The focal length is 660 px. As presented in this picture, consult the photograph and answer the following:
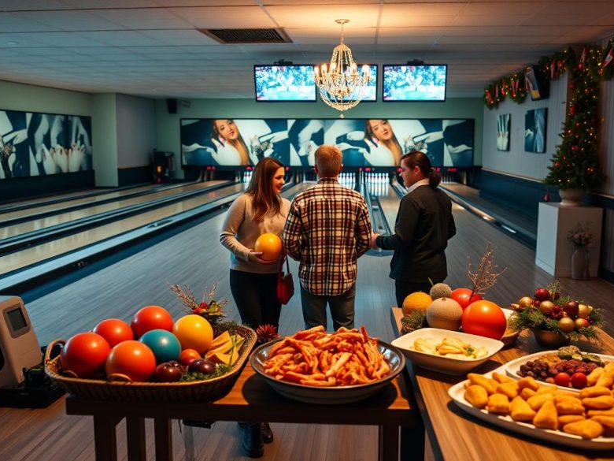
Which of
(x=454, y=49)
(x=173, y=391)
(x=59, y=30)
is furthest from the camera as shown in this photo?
(x=454, y=49)

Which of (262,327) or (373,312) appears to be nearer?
(262,327)

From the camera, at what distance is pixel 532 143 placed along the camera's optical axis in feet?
33.6

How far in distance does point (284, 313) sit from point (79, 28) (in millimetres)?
3539

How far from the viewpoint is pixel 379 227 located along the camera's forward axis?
1040 centimetres

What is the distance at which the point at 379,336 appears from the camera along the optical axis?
14.4 feet

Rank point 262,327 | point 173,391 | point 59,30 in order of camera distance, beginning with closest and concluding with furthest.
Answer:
1. point 173,391
2. point 262,327
3. point 59,30

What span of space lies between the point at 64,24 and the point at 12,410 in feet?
13.4

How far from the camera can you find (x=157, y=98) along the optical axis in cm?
1810

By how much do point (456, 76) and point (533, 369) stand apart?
10.3 metres

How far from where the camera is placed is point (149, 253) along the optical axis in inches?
309

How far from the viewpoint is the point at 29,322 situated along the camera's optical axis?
3.69m

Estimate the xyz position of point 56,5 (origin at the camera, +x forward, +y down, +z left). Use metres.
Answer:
(5.35, -1.80, 2.01)

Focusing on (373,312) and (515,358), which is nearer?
(515,358)

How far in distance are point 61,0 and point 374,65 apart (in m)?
4.44

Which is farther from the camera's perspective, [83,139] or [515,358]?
[83,139]

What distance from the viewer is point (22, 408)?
10.9 ft

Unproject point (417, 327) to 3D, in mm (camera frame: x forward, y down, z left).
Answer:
(2070, 304, -347)

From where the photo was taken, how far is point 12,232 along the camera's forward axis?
9005 mm

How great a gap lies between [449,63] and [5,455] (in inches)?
318

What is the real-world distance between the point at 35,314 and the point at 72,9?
250cm

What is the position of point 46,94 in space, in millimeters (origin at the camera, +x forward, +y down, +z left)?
(13981, -2836, 5447)

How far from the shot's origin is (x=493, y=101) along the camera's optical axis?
1324 cm
